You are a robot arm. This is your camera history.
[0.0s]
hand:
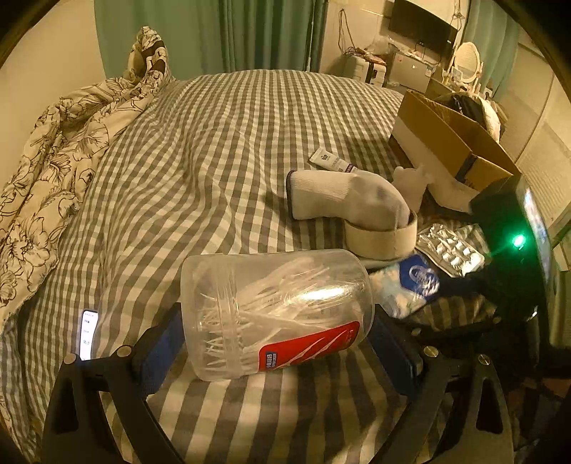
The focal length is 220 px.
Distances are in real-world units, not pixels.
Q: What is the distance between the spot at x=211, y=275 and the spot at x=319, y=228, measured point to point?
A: 142 mm.
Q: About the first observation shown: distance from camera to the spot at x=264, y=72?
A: 499 mm.
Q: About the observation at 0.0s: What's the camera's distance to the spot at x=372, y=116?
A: 371 mm.
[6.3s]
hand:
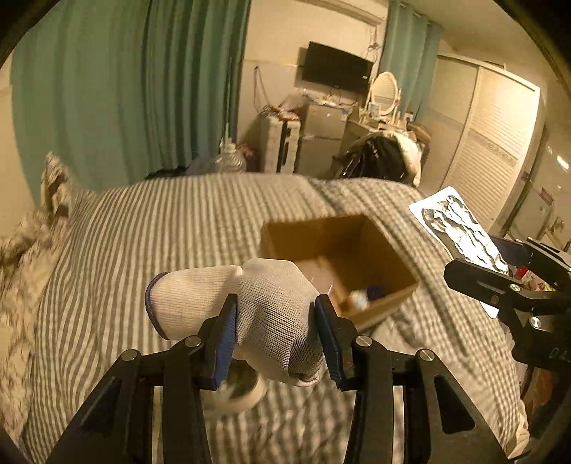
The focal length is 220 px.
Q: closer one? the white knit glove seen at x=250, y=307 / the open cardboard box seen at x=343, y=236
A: The white knit glove.
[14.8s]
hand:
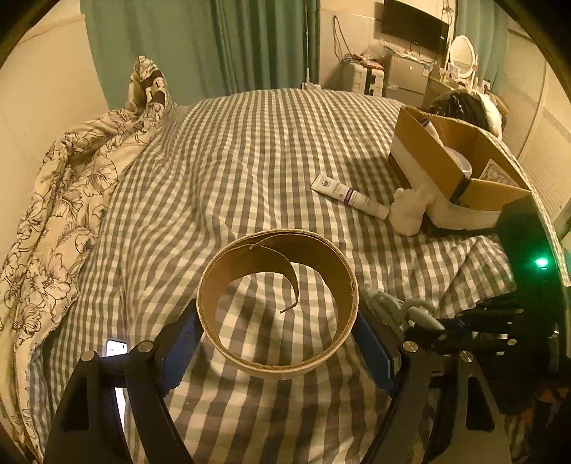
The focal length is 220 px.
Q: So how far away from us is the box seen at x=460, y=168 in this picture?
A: 169 mm.
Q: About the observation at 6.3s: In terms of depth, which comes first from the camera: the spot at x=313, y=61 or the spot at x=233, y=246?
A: The spot at x=233, y=246.
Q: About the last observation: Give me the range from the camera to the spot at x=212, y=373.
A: 110 mm.
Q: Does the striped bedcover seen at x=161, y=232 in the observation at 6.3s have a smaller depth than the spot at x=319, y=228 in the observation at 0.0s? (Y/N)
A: N.
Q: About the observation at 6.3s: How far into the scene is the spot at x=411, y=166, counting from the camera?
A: 1078 mm.
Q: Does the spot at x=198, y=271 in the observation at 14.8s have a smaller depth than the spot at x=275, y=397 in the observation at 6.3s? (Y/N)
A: Y.
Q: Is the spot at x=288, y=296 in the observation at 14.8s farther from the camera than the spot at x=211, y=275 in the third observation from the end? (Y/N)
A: Y.
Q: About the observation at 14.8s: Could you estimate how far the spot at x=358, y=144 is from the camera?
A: 376 mm.
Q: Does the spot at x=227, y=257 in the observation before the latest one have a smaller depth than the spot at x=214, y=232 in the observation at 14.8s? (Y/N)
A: N.
